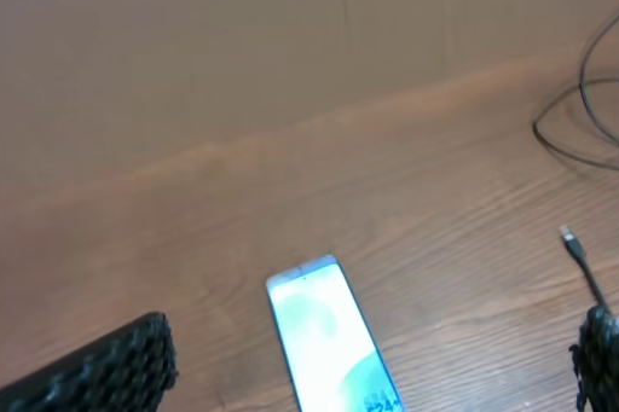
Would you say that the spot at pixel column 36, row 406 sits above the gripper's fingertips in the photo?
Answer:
No.
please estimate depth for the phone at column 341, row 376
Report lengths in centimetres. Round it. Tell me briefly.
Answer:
Estimated at 32 cm.
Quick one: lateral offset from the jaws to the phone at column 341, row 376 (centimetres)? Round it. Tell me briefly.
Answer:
That's 2 cm to the left.
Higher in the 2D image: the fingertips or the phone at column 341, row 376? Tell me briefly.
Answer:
The fingertips are higher in the 2D image.
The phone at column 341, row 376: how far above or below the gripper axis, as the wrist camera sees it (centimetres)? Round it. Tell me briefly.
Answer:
Should be 20 cm down.
